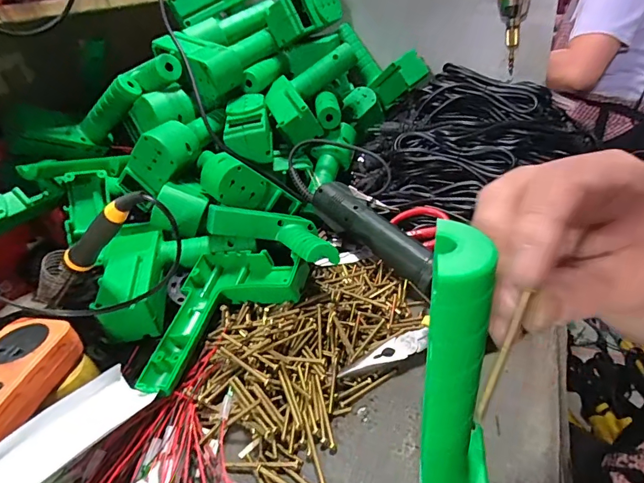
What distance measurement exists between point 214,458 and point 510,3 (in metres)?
0.651

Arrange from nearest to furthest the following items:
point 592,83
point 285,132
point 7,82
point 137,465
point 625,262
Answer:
point 625,262, point 137,465, point 285,132, point 7,82, point 592,83

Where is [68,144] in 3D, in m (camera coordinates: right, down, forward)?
(-0.336, -0.130, 0.571)

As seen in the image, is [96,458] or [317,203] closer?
[96,458]

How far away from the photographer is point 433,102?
60.7cm

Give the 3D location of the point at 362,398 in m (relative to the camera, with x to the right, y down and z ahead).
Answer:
(0.033, 0.126, 0.332)

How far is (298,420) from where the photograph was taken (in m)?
0.309

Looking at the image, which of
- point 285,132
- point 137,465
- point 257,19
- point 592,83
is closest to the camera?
point 137,465

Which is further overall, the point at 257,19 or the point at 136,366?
the point at 257,19

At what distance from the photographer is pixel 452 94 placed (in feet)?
1.969

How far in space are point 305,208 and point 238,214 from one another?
12.5cm

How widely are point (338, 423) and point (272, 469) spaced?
0.186 feet

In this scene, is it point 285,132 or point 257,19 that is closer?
point 285,132

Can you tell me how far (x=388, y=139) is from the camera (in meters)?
0.603

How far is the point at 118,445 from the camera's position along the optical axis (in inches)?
12.44

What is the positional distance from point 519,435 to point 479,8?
24.56 inches

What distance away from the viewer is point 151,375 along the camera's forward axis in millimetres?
347

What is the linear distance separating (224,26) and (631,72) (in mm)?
1064

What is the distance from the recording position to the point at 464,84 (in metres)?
0.598

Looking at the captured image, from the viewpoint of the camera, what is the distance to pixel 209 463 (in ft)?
1.003

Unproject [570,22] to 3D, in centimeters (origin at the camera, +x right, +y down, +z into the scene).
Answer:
(71.8, -63.0, 115.9)

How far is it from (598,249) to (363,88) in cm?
54.5

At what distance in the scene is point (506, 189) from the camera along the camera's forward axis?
6.23 inches
